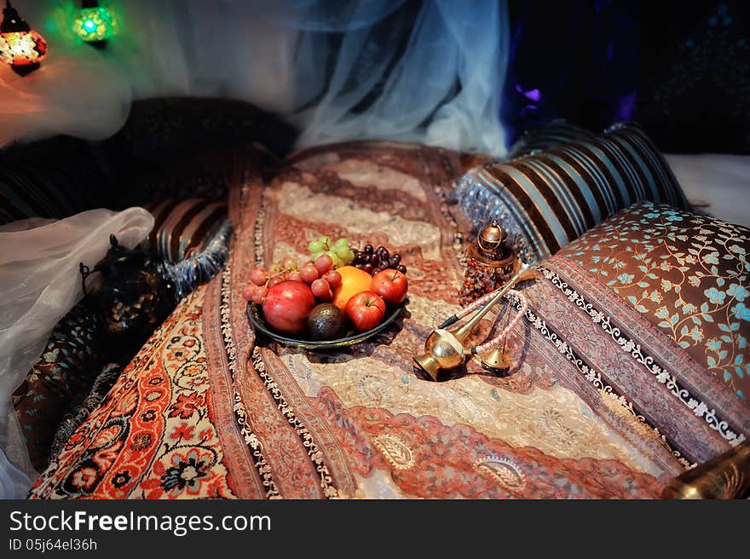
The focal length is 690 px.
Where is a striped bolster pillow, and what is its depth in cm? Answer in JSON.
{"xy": [568, 188], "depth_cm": 141.8}
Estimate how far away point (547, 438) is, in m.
1.125
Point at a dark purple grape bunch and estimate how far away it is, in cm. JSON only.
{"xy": [377, 260], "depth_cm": 137.4}
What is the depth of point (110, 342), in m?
1.401
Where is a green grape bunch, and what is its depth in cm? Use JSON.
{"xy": [332, 250], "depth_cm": 137.0}
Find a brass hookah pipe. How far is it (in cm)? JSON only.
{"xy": [453, 342], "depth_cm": 119.7}
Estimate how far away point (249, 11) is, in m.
1.819
